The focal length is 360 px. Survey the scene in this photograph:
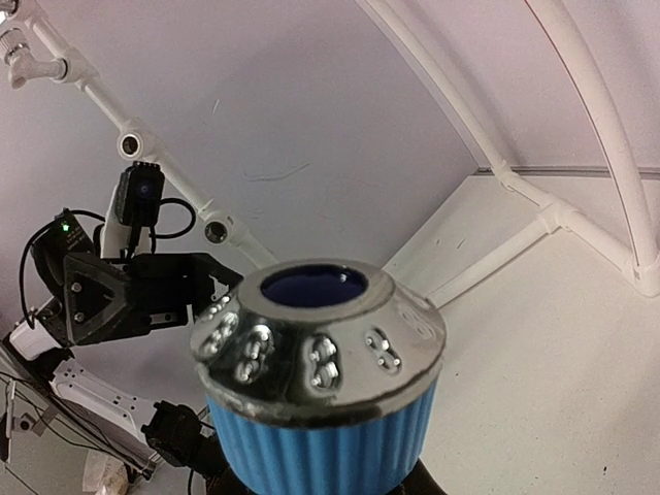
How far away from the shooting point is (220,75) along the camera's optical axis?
0.588 metres

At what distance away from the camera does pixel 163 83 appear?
1.839 feet

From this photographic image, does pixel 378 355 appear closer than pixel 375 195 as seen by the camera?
Yes

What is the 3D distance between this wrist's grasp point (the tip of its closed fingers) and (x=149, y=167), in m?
0.257

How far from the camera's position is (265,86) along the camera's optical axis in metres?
0.615

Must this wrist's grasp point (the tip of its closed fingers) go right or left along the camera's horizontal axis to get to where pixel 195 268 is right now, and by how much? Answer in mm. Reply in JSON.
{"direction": "left", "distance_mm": 114}

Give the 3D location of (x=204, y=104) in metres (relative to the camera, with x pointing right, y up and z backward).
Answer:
(-0.215, 0.262, -0.591)

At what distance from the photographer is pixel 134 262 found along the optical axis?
26.8cm

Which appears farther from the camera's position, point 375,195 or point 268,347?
point 375,195

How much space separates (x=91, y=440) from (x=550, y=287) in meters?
0.920

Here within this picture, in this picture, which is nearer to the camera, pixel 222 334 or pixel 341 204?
pixel 222 334

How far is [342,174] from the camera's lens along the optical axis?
68.5cm

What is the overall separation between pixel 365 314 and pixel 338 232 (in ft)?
2.122

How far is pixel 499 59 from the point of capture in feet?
1.579

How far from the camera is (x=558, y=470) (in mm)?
214

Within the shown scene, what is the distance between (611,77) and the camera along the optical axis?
1.092ft

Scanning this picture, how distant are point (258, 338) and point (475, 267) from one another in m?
0.478

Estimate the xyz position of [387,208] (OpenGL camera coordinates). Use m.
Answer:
(0.133, 0.081, -0.724)

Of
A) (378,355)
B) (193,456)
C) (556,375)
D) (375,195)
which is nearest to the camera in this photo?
(378,355)

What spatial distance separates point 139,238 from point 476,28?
568 mm

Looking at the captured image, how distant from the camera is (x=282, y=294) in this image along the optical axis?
7.3 centimetres

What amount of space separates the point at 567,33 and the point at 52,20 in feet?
2.679

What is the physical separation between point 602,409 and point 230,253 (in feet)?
1.993

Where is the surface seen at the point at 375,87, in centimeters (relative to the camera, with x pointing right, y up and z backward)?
(10.9, 32.9, -67.2)

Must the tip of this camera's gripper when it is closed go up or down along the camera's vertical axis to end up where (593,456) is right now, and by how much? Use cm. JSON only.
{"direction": "down", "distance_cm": 12.2}

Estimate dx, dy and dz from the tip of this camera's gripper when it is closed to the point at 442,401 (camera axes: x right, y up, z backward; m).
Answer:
(0.137, -0.126, -0.276)

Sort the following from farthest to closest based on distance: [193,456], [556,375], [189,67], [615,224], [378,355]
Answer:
1. [189,67]
2. [193,456]
3. [615,224]
4. [556,375]
5. [378,355]
